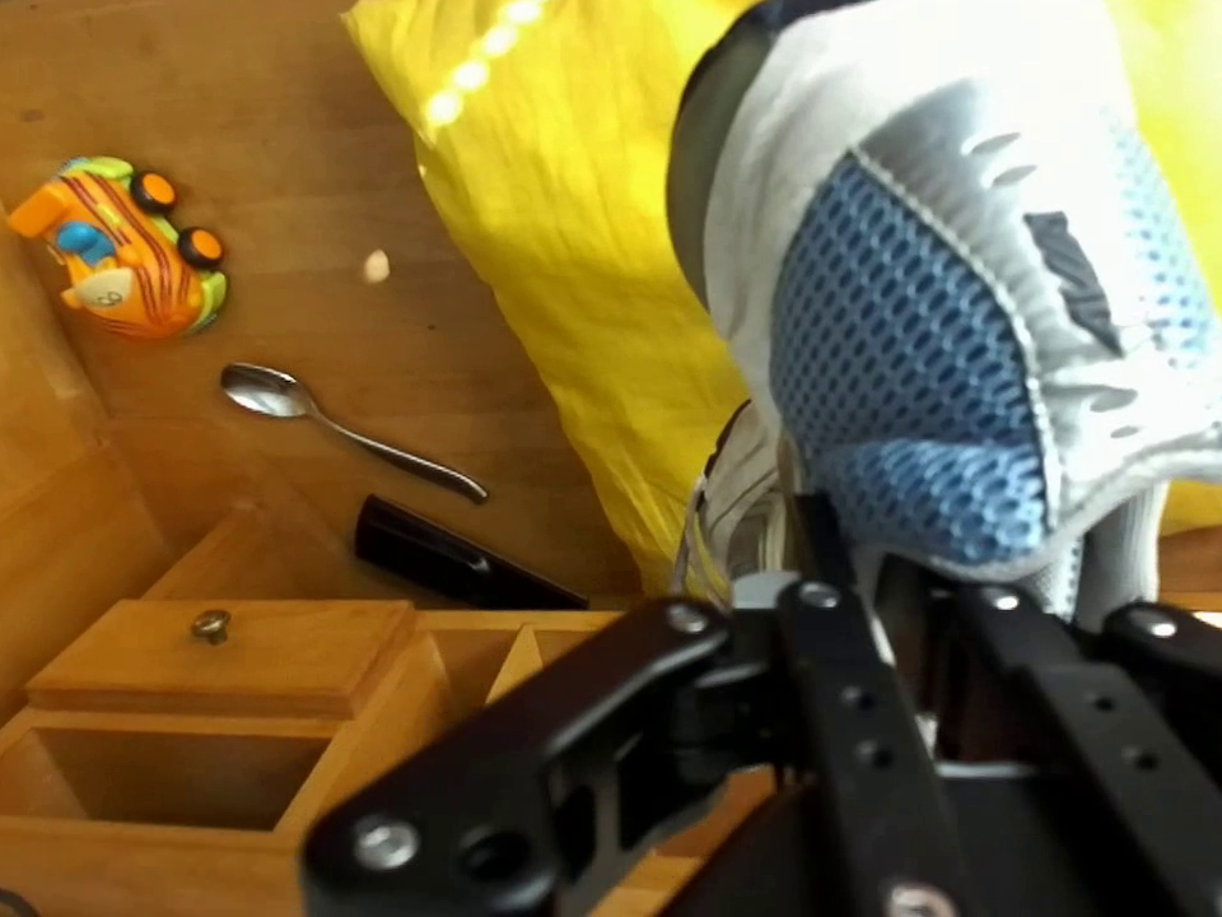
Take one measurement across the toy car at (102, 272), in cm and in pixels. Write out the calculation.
Real size ≈ 8.6 cm
Edges: (64, 304), (168, 218)
Size in pixels = √((168 − 64)² + (304 − 218)²) = 135 px
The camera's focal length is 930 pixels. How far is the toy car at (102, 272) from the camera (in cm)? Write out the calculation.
Distance from the camera = focal length × real size ÷ size in pixels = 930 × 8.6 ÷ 135 = 59.2 cm
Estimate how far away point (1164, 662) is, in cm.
11.4
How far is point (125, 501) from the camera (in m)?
0.742
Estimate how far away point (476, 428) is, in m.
0.680
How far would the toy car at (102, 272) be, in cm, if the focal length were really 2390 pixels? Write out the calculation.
Distance from the camera = focal length × real size ÷ size in pixels = 2390 × 8.6 ÷ 135 = 152.3 cm
